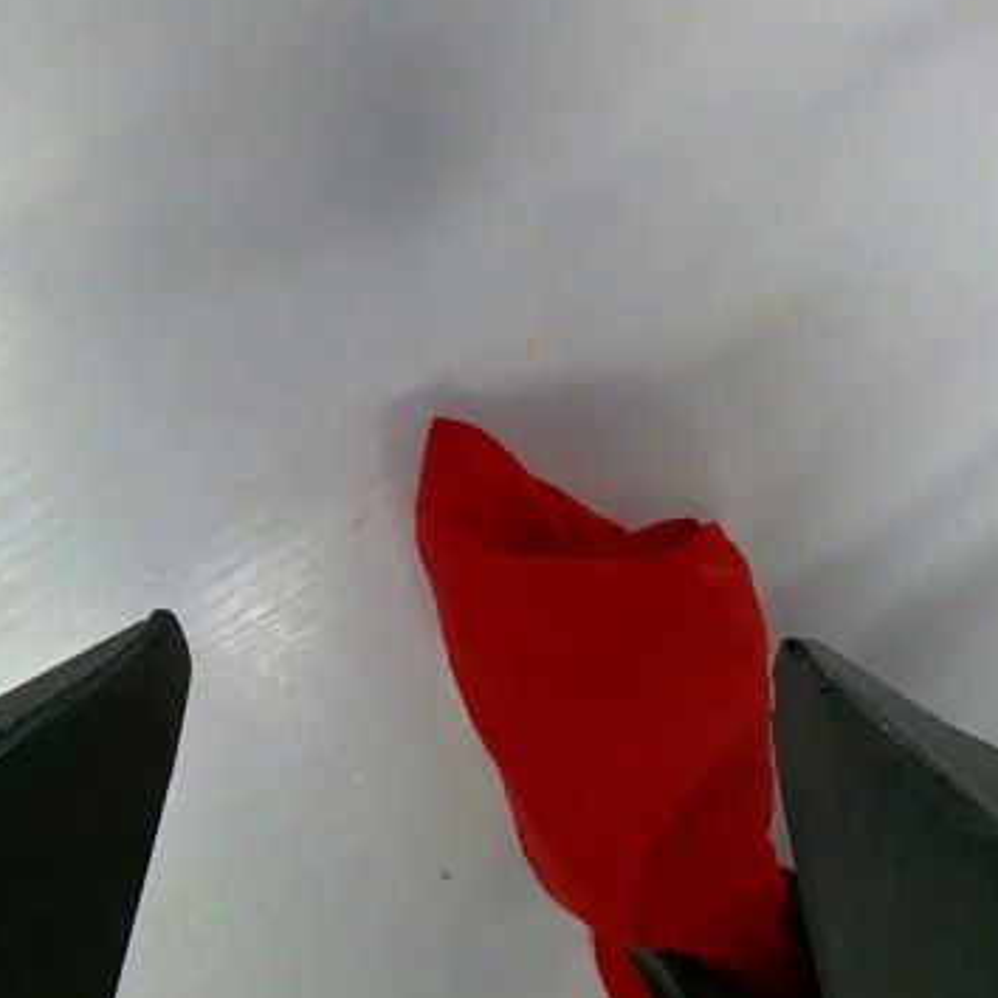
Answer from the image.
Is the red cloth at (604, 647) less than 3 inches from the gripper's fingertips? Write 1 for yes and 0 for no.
0

